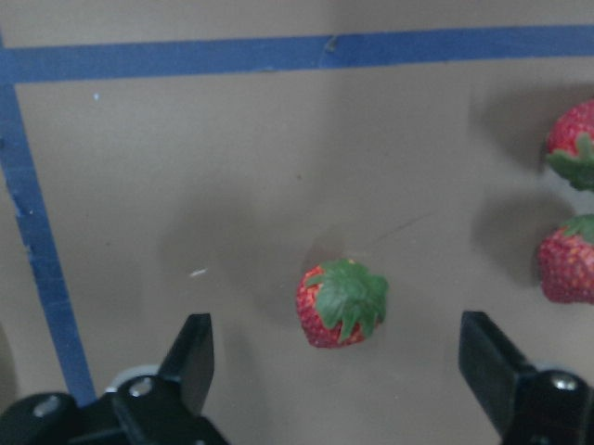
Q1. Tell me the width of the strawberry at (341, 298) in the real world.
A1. 3.0 cm.

